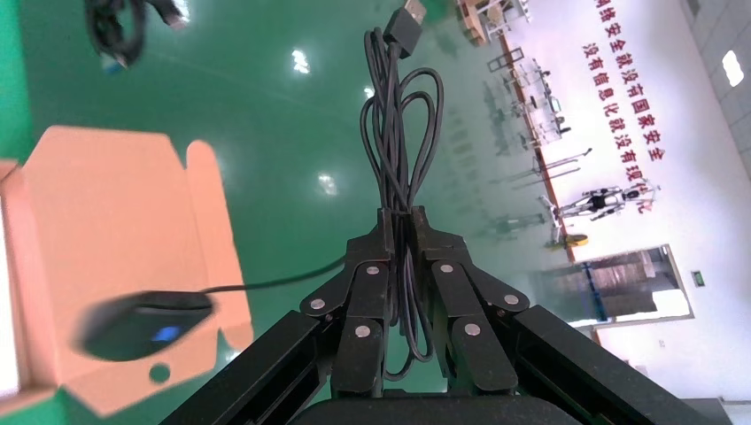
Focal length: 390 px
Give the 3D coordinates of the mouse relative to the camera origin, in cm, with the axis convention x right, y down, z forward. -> (-27.1, 12.0, 43.6)
